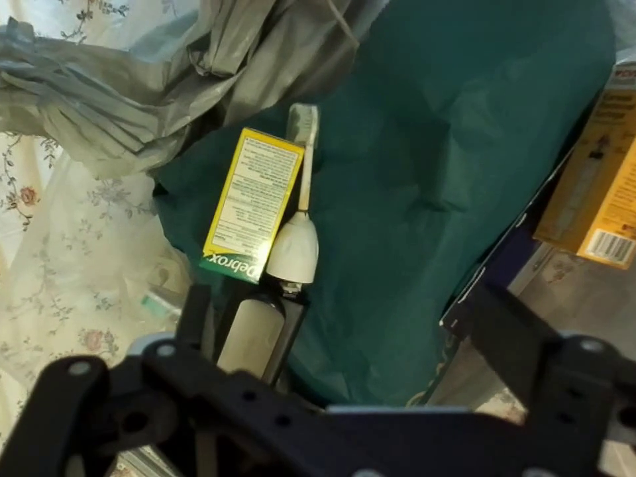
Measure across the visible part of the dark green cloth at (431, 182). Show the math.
Actual span ~ 15.2 cm
Endpoints: (321, 120), (507, 225)
Span in pixels = sqrt((507 - 321)**2 + (225 - 120)**2) = 214 px
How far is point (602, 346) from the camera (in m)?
0.115
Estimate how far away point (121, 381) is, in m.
0.111
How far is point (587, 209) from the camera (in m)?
0.325
